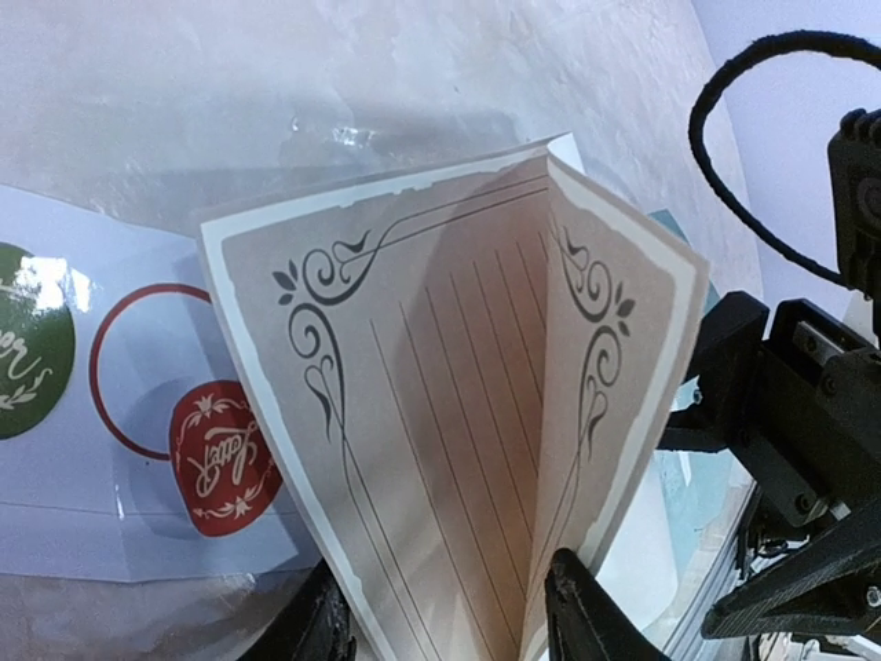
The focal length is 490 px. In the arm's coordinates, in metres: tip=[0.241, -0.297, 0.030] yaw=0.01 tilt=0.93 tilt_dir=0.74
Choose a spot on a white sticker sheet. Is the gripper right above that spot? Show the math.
White sticker sheet: pixel (131, 428)
Going straight down, the gripper lands at: (381, 548)
Error right in the picture ≈ -0.057 m
Error up in the picture ≈ 0.032 m
Picture right, in the arm's axes = (cos(yaw), sin(yaw)) = (cos(0.01), sin(0.01)) = (1.000, 0.010)
Picture up, in the arm's axes = (-sin(yaw), cos(yaw)) = (-0.010, 1.000)
Move = error right * picture right + error up * picture up = -0.057 * (1.000, 0.010) + 0.032 * (-0.010, 1.000) = (-0.057, 0.031) m
Target = tip + move = (0.241, -0.297) + (-0.057, 0.031) = (0.184, -0.266) m
Distance to move = sqrt((-0.057)^2 + 0.031^2) = 0.065 m
Lined up (within 0.02 m)? 0.065 >= 0.02, so no
